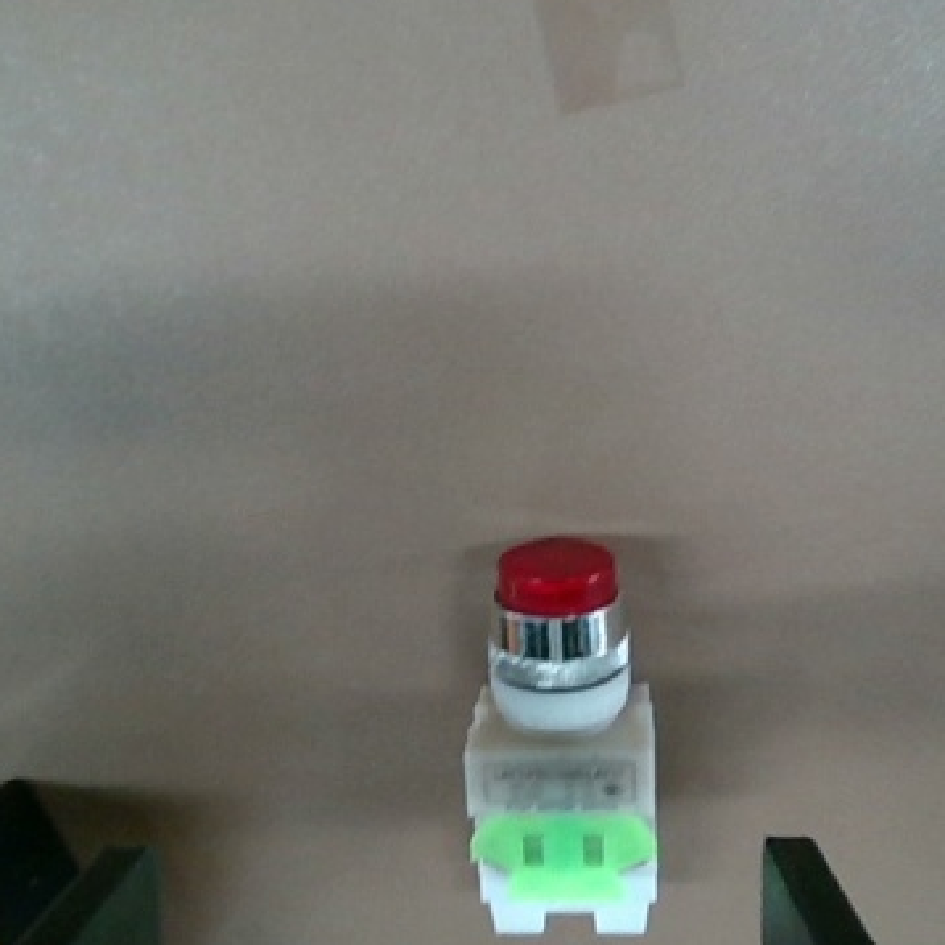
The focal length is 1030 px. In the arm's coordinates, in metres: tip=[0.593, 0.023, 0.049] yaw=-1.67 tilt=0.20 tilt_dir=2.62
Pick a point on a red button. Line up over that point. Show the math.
Red button: pixel (568, 745)
Where the gripper would land: (491, 753)
Offset right in the image ≈ 0.015 m
Offset up in the image ≈ 0.001 m
Image right, in the arm's axes = (cos(yaw), sin(yaw)) = (cos(-1.67), sin(-1.67)) = (-0.099, -0.995)
Image up, in the arm's axes = (-sin(yaw), cos(yaw)) = (0.995, -0.099)
Move = offset right · image right + offset up · image up = 0.015 · (-0.099, -0.995) + 0.001 · (0.995, -0.099) = (0.000, -0.015) m
Goal = tip + move = (0.593, 0.023) + (0.000, -0.015) = (0.593, 0.008) m
Length of the move = √(0.000² + (-0.015)²) = 0.015 m
Already lined up (within 0.02 m)? 0.015 < 0.02, so yes
